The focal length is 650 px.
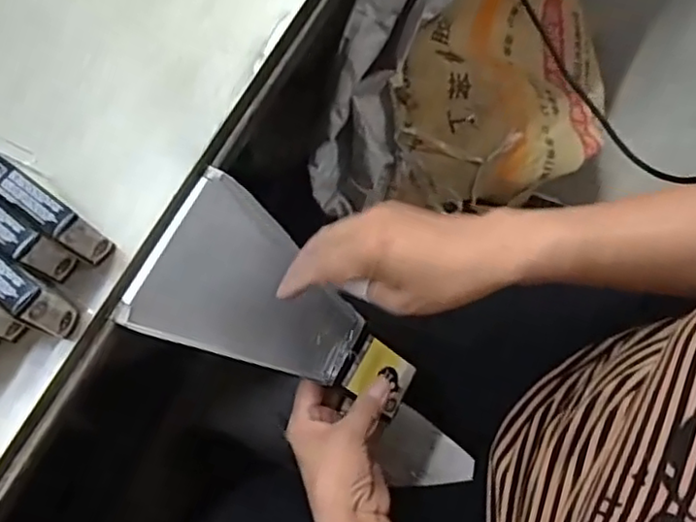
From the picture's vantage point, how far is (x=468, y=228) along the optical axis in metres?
0.38

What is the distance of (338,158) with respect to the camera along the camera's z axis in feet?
2.78

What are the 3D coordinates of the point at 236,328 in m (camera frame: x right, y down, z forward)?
(-0.082, 0.050, 0.476)

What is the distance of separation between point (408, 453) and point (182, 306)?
29.06 inches

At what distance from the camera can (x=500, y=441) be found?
45.7 cm

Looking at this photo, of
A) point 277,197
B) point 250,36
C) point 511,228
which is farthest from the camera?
point 277,197

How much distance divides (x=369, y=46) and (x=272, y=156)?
11.39 inches

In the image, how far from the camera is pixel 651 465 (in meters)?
0.29

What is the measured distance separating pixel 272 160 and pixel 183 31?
56.7 centimetres

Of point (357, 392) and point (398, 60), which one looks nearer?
point (357, 392)

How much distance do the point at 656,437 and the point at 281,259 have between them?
10.35 inches

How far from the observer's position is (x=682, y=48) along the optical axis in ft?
4.46

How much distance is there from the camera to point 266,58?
445 mm

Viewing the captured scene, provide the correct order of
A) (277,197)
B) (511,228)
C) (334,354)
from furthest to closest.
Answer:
(277,197) → (334,354) → (511,228)

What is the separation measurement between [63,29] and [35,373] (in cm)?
24.2

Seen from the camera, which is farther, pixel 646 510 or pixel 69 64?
pixel 69 64

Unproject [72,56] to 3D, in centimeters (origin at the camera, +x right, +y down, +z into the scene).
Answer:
(-19.3, -14.3, 45.2)

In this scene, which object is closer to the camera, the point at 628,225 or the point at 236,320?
the point at 628,225

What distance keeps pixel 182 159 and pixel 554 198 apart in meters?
0.91

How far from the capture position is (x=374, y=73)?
810 millimetres

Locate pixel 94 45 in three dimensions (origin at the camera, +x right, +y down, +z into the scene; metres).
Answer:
(-0.178, -0.152, 0.453)

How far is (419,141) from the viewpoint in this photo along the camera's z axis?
2.706ft

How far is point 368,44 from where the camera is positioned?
0.78m
